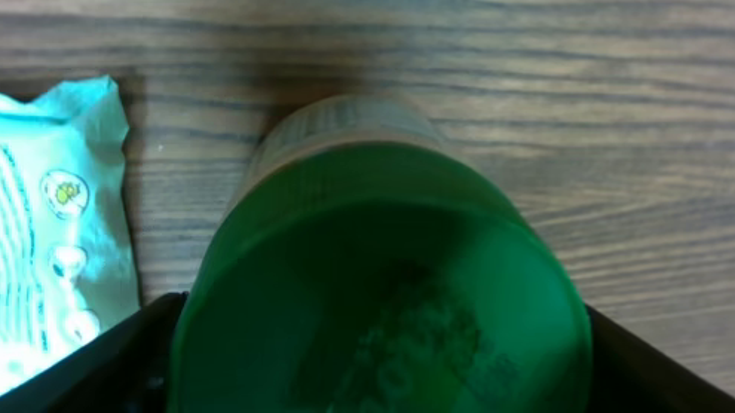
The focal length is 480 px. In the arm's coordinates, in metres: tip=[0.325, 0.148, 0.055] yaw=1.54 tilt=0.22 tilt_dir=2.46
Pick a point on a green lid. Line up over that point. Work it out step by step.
Green lid: at (385, 300)
Going straight down, the gripper lands at: (351, 204)
Error right in the image ≈ -0.003 m
Error up in the image ≈ 0.022 m (as if seen from straight overhead; perspective puts the point's pixel below the landing spot)
Image right, in the arm's axes = (cos(yaw), sin(yaw)) = (cos(1.54), sin(1.54)) = (0.031, 1.000)
Image up, in the arm's axes = (-sin(yaw), cos(yaw)) = (-1.000, 0.031)
Move = error right · image right + error up · image up = -0.003 · (0.031, 1.000) + 0.022 · (-1.000, 0.031) = (-0.022, -0.002) m
Goal = tip + move = (0.325, 0.148) + (-0.022, -0.002) = (0.303, 0.146) m
Distance to move = √((-0.022)² + (-0.002)²) = 0.022 m
Lined up before moving (within 0.02 m)? 0.022 ≥ 0.02, so no
